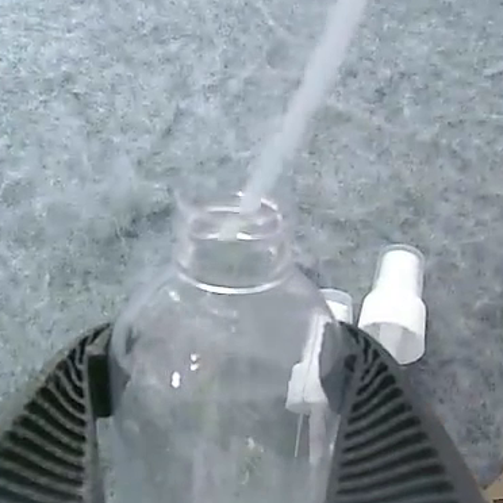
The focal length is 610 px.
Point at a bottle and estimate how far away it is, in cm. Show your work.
Location: (222, 471)
Opposite edges: (111, 379), (342, 379)
Size in pixels = 342 - 111 = 231 px
Actual size ≈ 4.7 cm
Depth = focal length * actual size / size in pixels = 610 * 4.7 / 231 = 12.4 cm
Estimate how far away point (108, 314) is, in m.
0.23
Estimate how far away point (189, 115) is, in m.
0.27
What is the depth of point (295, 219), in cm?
24.8
